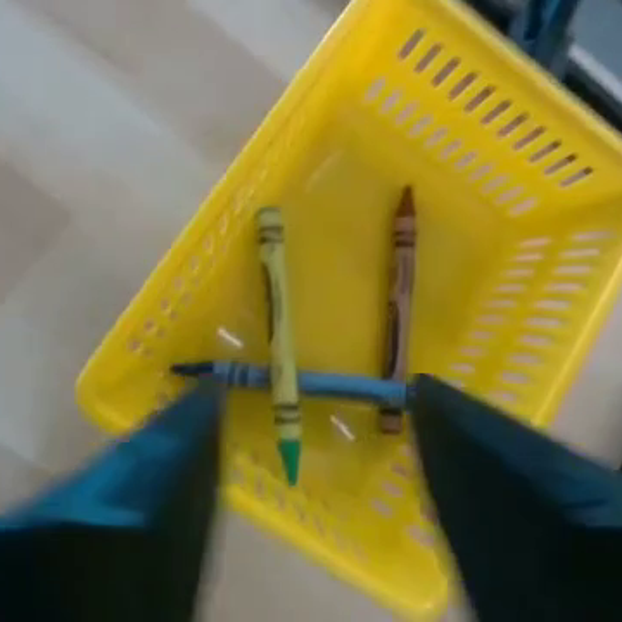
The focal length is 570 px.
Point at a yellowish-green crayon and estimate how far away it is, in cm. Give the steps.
Position in the image: (272, 230)
Edges: (269, 207), (292, 484)
Size in the image = sqrt((292 - 269)^2 + (484 - 207)^2) = 278 px
Physical size ≈ 9.2 cm
Distance = focal length * physical size / size in the image = 570 * 9.2 / 278 = 18.9 cm
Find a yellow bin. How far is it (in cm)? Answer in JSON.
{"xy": [417, 106], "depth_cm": 19.3}
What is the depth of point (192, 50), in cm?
20.3
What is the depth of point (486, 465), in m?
0.08
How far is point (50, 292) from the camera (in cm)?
18.8
